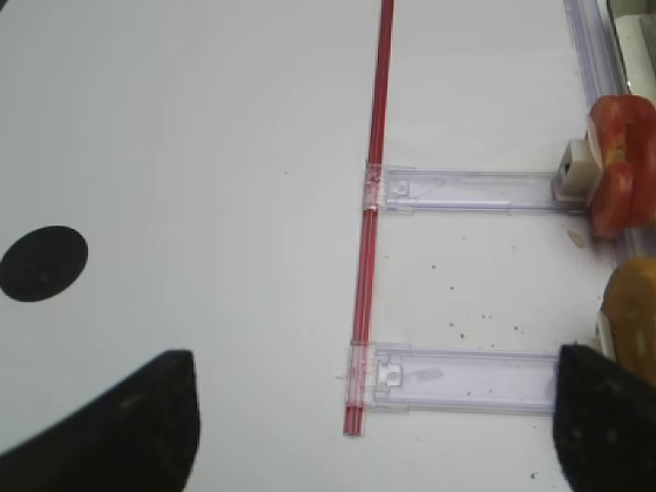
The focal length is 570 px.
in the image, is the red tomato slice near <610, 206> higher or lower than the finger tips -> higher
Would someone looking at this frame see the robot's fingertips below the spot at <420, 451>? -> no
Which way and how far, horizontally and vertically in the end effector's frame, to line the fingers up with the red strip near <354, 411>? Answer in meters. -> 0.010 meters left / 0.134 meters down
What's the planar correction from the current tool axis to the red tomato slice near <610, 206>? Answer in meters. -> 0.141 meters right / 0.027 meters down
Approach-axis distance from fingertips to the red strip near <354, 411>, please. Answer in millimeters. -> 172 millimeters
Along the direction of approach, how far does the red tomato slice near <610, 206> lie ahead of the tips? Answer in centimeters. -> 22.3 centimeters
